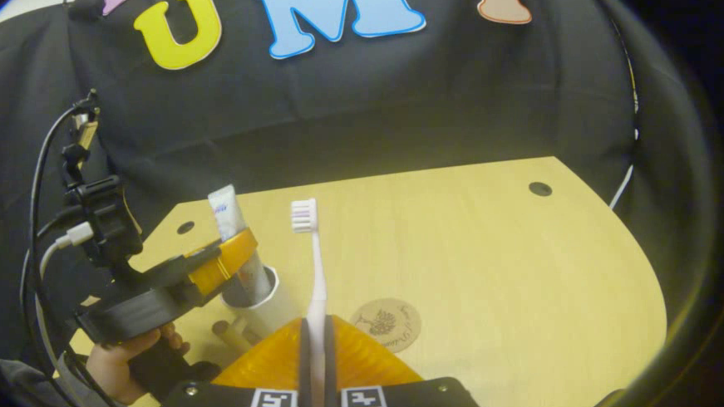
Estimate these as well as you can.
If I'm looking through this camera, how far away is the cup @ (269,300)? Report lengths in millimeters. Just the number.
247
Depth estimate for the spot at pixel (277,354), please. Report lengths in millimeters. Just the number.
95
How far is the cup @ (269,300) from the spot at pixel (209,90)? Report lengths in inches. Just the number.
24.6
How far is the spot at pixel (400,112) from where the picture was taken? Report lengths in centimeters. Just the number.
54.9
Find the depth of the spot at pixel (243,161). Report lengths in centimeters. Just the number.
67.8
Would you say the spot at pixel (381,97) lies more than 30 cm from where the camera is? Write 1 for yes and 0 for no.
1
